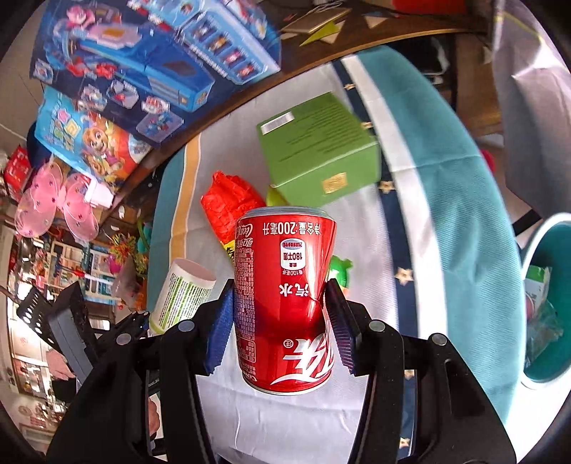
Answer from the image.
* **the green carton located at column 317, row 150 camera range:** 0.179 m
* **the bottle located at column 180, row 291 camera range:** 0.185 m
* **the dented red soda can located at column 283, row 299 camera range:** 0.094 m
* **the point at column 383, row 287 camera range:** 0.182 m
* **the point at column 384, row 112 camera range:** 0.226 m
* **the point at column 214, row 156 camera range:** 0.389 m
